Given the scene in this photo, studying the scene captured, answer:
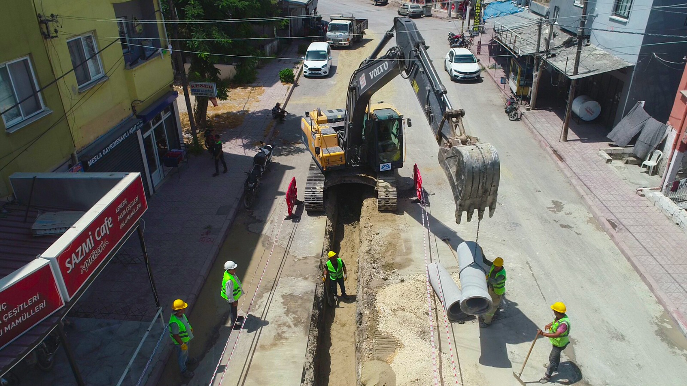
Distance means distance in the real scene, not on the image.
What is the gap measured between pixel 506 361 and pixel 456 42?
29.8 m

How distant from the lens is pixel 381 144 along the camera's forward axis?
569 inches

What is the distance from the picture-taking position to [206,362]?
9523 mm

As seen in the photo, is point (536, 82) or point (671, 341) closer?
point (671, 341)

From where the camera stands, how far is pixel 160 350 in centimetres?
970

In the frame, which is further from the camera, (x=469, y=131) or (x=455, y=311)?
(x=469, y=131)

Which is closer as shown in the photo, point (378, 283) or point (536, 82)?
point (378, 283)

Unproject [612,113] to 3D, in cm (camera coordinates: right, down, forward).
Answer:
(1177, -347, 2086)

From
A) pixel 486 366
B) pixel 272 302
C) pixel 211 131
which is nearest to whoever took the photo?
pixel 486 366

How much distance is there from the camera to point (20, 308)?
20.3ft

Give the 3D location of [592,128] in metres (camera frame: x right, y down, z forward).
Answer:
(11.15, -2.88, 21.34)

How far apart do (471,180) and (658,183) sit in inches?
479

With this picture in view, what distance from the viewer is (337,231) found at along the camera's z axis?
15.2 m

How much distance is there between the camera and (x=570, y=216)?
1474cm

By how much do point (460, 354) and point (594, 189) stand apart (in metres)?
9.64

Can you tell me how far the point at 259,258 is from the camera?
13.0 metres

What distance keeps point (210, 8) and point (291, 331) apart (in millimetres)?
14172

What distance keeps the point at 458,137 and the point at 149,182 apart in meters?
11.1

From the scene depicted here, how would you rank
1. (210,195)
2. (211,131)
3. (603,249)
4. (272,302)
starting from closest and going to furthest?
(272,302), (603,249), (210,195), (211,131)

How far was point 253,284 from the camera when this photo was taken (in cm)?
1188

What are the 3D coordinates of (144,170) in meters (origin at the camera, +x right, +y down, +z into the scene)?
(-6.48, -0.75, 15.51)

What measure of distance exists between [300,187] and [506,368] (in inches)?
382

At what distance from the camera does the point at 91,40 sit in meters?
13.3
